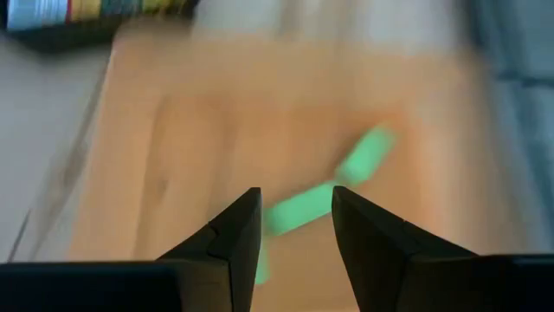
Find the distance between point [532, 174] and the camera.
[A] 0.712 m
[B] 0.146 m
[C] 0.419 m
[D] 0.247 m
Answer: [D]
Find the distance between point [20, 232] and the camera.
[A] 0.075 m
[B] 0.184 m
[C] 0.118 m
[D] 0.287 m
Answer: [B]
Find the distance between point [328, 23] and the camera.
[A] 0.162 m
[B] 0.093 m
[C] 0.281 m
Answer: [C]
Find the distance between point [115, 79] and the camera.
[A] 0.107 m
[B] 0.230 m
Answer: [B]
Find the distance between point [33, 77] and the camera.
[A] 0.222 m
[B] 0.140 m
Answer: [A]
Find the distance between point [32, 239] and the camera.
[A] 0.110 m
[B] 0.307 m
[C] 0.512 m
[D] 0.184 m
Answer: [D]
